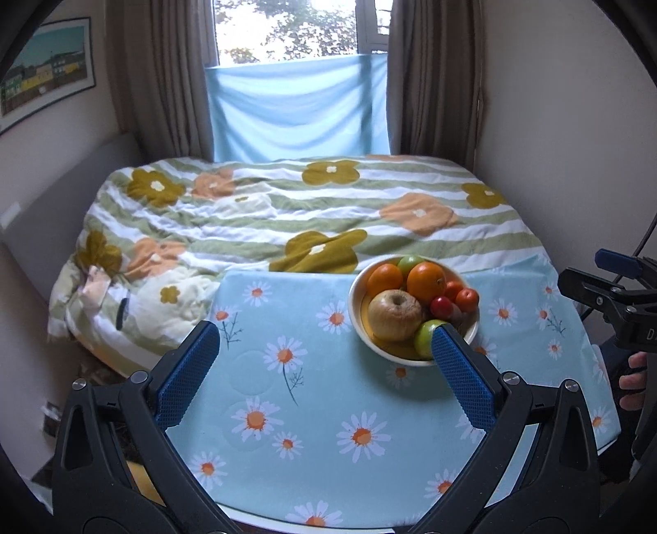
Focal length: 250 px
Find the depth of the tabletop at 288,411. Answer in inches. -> 10.6 inches
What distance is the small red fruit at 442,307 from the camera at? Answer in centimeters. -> 30.1 centimeters
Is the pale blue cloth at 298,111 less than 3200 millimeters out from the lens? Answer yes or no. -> Yes
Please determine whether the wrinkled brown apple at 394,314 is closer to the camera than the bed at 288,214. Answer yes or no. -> Yes
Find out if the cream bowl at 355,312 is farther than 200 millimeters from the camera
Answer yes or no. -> Yes
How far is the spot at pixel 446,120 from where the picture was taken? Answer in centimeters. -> 124.4 centimeters
